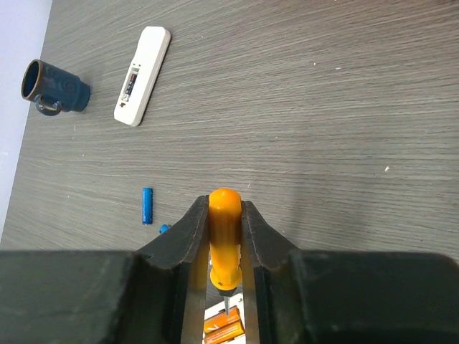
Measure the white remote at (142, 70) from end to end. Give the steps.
Real size ≈ 12.9 cm
Edges: (124, 122), (159, 26)
Size in the image = √((159 − 124)² + (122 − 26)²) = 102 px
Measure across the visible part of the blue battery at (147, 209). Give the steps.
Real size ≈ 4.2 cm
Edges: (147, 188), (147, 224)
Size in the image = 224 − 188 = 36 px
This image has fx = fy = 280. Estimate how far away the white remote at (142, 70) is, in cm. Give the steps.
Depth = focal length × real size / size in the image = 280 × 12.9 / 102 = 35.4 cm
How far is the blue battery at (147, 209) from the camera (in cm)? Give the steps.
Depth = focal length × real size / size in the image = 280 × 4.2 / 36 = 32.7 cm
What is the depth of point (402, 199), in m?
0.187
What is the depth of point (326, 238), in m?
0.212
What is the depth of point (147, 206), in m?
0.325
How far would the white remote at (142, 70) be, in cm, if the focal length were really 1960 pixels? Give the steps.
Depth = focal length × real size / size in the image = 1960 × 12.9 / 102 = 247.9 cm
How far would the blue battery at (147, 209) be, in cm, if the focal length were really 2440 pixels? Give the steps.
Depth = focal length × real size / size in the image = 2440 × 4.2 / 36 = 284.7 cm
